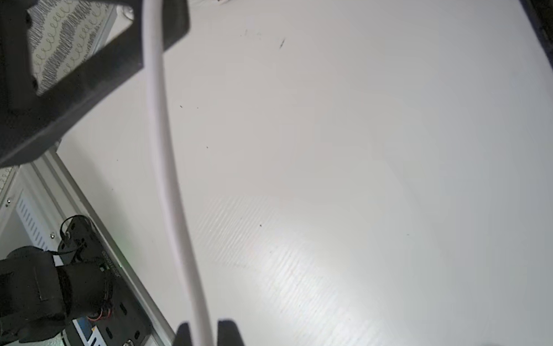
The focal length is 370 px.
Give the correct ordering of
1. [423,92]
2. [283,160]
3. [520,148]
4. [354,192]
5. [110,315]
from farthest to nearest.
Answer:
[110,315] > [283,160] > [354,192] > [423,92] > [520,148]

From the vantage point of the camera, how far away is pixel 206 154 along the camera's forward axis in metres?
0.42

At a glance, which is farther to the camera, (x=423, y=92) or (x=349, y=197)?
(x=349, y=197)

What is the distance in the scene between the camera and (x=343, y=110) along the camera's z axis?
0.35m

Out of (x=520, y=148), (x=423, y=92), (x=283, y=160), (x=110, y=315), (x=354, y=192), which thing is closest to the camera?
(x=520, y=148)

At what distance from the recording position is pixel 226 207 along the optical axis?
405 millimetres

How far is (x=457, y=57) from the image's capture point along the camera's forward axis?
0.32 meters

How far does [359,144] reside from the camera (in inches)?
13.68

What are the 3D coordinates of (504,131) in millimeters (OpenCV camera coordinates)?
(159, -30, 304)

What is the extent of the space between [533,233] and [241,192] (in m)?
0.23

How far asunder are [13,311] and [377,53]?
43.0 centimetres

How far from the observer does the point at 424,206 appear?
1.064ft

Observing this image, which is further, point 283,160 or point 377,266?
point 283,160

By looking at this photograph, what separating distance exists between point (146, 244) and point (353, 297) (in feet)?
0.82

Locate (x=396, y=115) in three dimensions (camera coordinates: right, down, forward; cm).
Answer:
(9.7, -4.6, 33.5)

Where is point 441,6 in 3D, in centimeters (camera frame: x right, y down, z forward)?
(13.0, -12.8, 32.3)

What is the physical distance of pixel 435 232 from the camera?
321 millimetres

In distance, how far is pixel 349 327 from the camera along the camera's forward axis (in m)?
0.35

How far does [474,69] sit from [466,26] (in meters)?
0.03

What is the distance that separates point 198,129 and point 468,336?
0.29 m

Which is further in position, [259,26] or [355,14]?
[259,26]

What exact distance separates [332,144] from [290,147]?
0.133 feet

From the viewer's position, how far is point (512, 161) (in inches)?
11.91
